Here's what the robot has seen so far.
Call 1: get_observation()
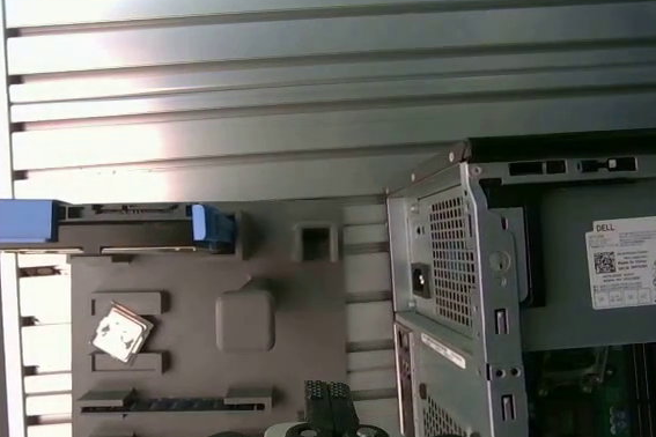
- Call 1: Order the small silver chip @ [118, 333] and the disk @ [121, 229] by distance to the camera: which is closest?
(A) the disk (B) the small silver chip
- A
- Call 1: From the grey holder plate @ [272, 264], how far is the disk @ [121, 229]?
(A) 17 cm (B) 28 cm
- A
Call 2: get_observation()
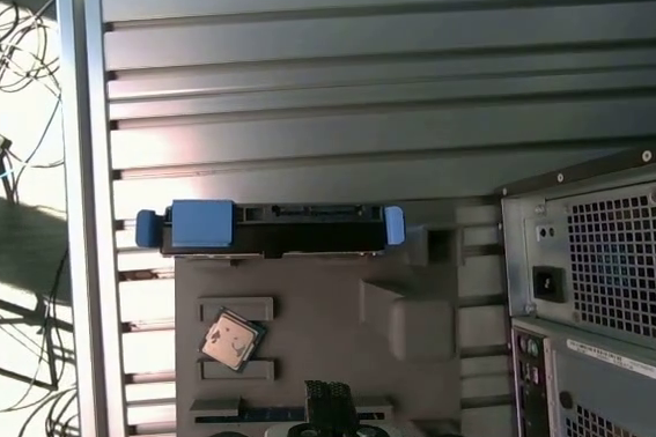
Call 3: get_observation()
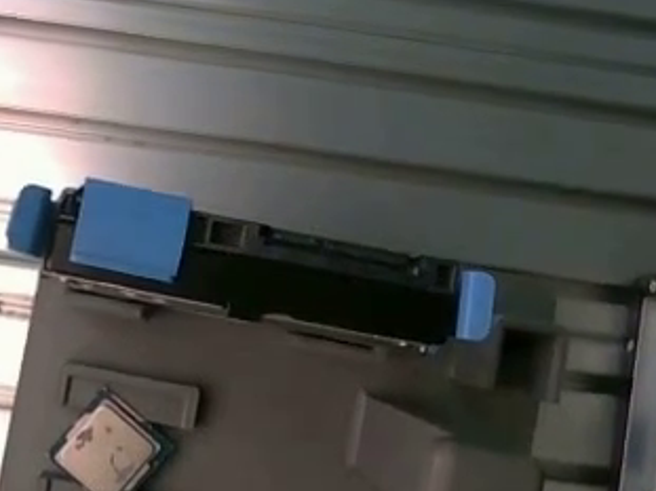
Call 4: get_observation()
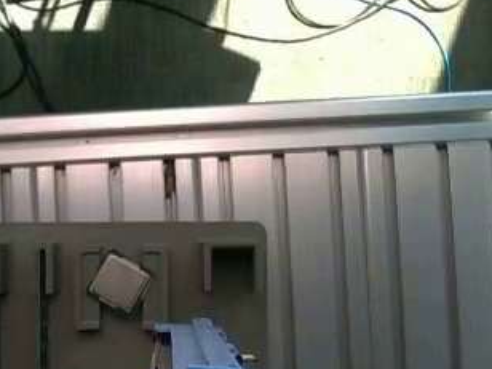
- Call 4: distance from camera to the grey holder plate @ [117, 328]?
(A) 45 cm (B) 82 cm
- A
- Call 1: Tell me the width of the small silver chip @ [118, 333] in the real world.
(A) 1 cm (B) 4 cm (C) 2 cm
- B
